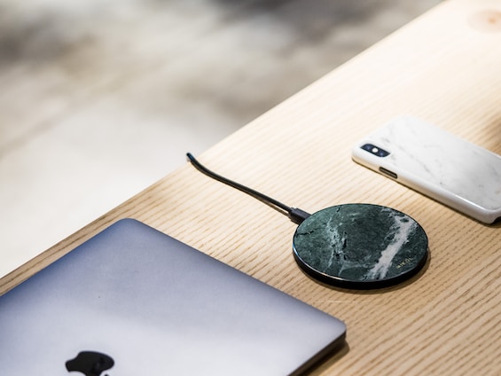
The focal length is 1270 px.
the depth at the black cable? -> I'd say 968 millimetres.
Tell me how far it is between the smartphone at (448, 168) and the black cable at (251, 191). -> It's about 151 millimetres.
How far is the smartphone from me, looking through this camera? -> That's 967 millimetres.
